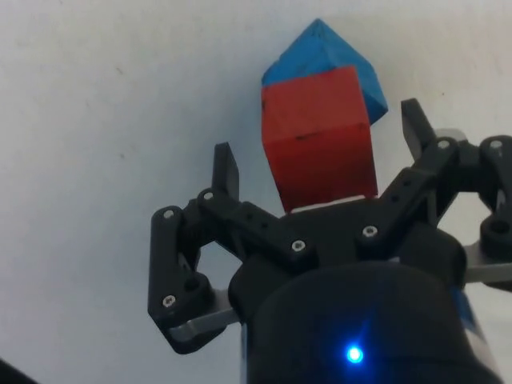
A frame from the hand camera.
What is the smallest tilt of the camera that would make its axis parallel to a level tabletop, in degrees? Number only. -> 47
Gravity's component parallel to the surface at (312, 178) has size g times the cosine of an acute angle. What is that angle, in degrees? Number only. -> 88
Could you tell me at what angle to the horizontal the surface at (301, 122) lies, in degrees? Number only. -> 86
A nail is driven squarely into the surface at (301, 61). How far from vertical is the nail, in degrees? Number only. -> 87
